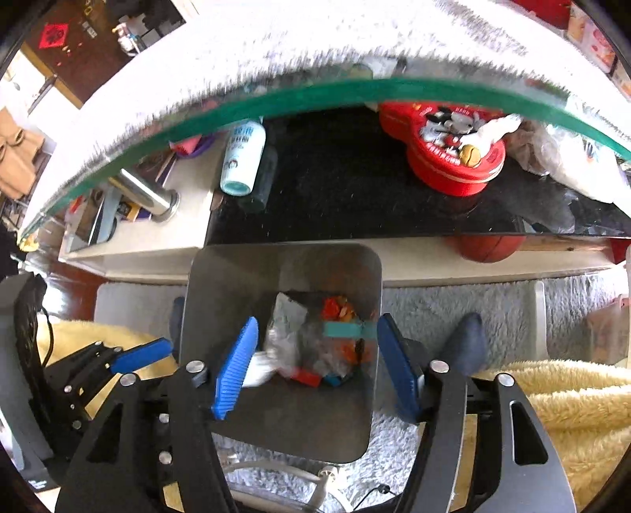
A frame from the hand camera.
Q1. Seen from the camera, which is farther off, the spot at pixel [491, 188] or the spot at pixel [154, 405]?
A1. The spot at pixel [491, 188].

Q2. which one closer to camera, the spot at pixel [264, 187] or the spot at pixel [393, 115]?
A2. The spot at pixel [393, 115].

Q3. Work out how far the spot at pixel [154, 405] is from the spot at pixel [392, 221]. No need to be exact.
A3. 22 cm.

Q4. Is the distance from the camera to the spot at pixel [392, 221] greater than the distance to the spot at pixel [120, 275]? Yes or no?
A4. No.

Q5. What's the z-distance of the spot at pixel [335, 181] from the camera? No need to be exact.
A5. 25 cm.

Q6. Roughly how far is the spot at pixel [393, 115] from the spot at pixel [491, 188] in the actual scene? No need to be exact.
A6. 13 cm.

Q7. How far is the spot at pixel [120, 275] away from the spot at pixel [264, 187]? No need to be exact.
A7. 57 cm.

